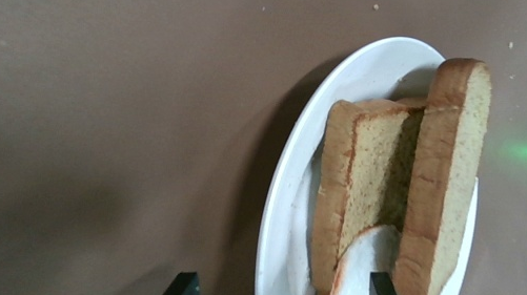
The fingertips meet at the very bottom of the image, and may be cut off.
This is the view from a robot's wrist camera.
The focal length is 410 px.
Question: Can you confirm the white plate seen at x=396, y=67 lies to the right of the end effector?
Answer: Yes.

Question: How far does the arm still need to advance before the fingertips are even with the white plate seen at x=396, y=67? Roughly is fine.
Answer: 0.08 meters.

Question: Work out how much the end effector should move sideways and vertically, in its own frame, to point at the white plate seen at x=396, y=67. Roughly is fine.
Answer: Right by 0.06 meters; up by 0.09 meters.

